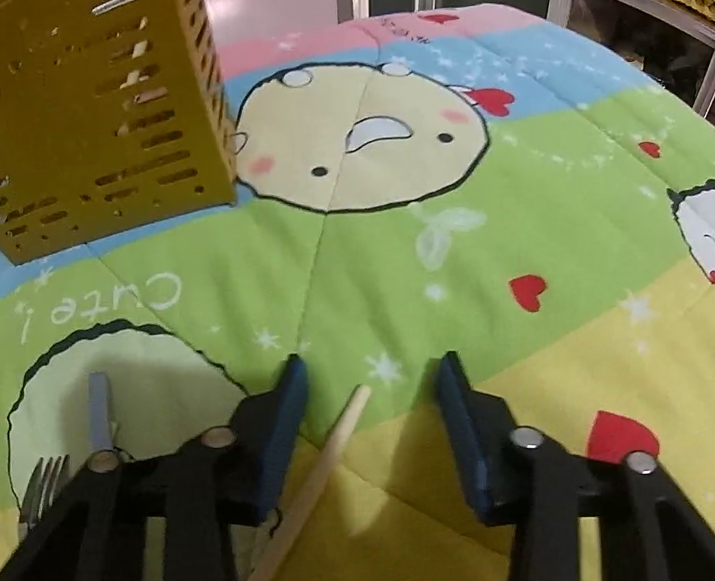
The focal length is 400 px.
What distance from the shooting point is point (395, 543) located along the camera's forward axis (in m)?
0.098

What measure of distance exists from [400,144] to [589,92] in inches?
5.83

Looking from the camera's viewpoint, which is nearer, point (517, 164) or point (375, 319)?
point (375, 319)

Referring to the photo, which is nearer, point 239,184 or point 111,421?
point 111,421

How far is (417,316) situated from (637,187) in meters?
0.136

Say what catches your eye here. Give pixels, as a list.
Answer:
- fork (43, 484)

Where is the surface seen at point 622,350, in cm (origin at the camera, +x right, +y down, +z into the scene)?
(9.4, 2.4, 11.9)

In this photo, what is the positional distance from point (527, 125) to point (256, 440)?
201 millimetres

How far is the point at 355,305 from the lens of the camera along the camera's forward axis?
0.466 ft

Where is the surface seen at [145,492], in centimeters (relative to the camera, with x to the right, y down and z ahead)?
(-4.4, 4.2, 6.6)

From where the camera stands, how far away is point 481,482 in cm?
7.1

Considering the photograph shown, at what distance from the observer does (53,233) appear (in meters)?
0.165

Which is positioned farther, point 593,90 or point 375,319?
point 593,90

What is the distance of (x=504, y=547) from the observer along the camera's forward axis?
0.094 metres

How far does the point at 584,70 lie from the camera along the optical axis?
0.732ft

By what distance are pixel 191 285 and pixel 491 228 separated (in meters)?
0.124

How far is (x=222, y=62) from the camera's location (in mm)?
255

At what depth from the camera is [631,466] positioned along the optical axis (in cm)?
6.3
